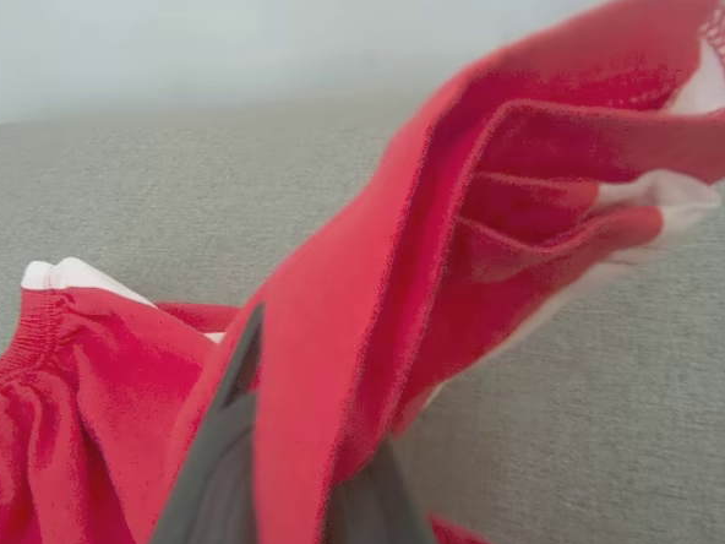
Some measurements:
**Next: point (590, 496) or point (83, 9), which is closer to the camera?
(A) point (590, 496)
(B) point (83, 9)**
(A)

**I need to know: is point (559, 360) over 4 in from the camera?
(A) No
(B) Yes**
(B)

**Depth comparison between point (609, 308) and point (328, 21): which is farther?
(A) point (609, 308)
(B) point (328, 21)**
(B)

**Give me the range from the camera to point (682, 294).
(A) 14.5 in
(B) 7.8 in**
(B)

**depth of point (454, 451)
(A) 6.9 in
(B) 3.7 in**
(A)

